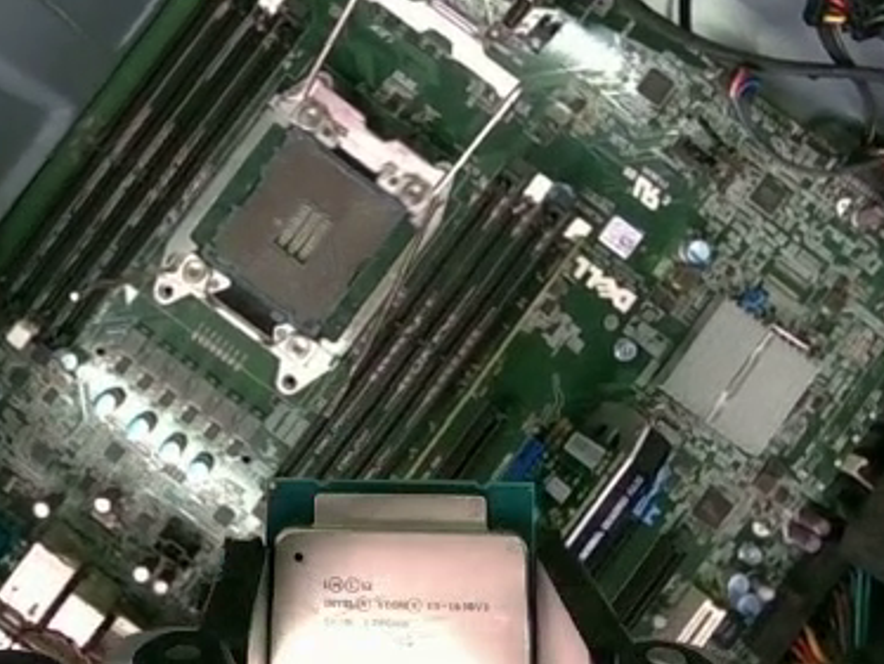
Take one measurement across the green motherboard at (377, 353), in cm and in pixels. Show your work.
True span ~ 30.7 cm
Edges: (74, 130), (749, 627)
Span in the image = sqrt((749 - 74)**2 + (627 - 130)**2) = 838 px
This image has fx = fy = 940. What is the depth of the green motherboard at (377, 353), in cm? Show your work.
Depth = focal length * true span / span in the image = 940 * 30.7 / 838 = 34.4 cm
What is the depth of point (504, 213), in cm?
33.9
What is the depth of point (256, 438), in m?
0.341
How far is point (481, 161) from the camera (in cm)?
34.4
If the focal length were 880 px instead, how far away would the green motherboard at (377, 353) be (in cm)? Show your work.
Depth = focal length * true span / span in the image = 880 * 30.7 / 838 = 32.2 cm
